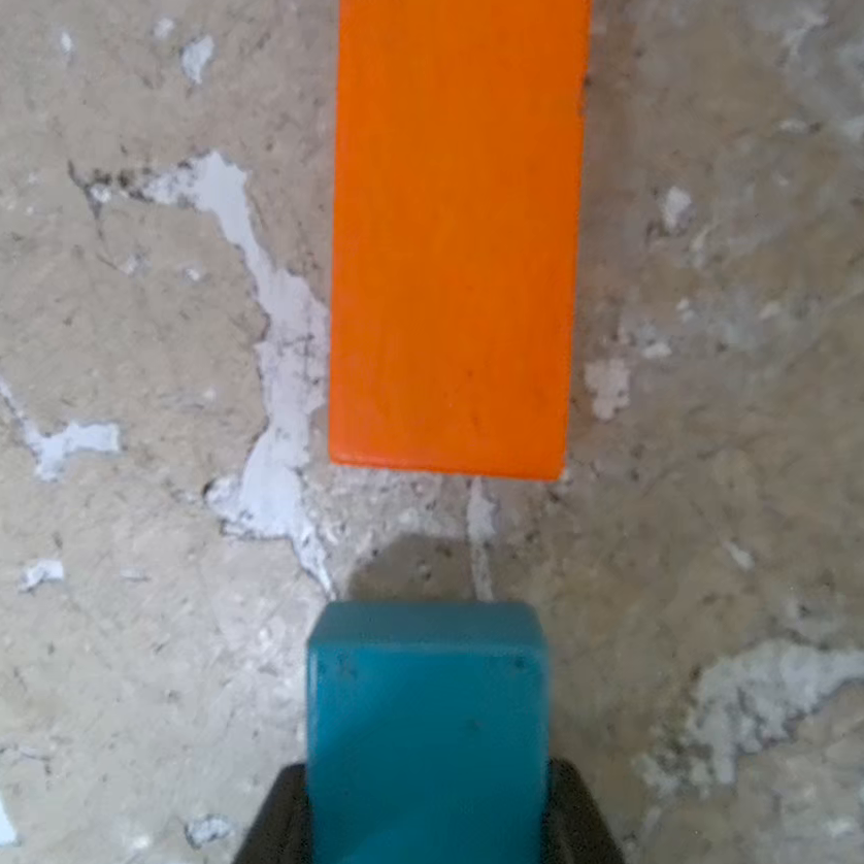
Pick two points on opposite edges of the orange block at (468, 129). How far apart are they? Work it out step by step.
Actual size ≈ 2.8 cm
Edges: (337, 122), (582, 135)
Size in pixels = sqrt((582 - 337)^2 + (135 - 122)^2) = 245 px
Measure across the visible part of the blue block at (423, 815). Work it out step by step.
Actual size ≈ 2.8 cm
Edges: (311, 815), (541, 815)
Size in pixels = 541 - 311 = 230 px
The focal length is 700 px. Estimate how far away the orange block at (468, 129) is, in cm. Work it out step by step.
Depth = focal length * actual size / size in pixels = 700 * 2.8 / 245 = 8.0 cm
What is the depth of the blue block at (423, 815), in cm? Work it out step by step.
Depth = focal length * actual size / size in pixels = 700 * 2.8 / 230 = 8.5 cm
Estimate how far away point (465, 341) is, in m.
0.081
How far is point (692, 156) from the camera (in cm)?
8.9
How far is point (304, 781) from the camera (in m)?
0.088
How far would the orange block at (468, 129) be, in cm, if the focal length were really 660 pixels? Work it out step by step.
Depth = focal length * actual size / size in pixels = 660 * 2.8 / 245 = 7.5 cm
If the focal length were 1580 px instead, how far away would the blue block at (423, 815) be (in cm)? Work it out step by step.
Depth = focal length * actual size / size in pixels = 1580 * 2.8 / 230 = 19.2 cm
